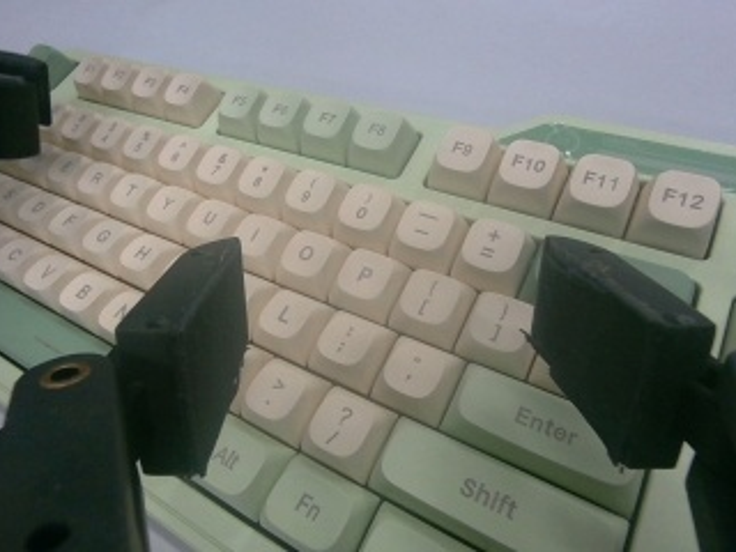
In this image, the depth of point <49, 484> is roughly 49 millimetres.
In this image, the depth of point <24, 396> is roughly 60 millimetres.
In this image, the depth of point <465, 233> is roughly 136 millimetres.
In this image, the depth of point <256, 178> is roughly 158 millimetres.
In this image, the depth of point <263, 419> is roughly 120 millimetres.
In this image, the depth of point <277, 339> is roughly 131 millimetres.
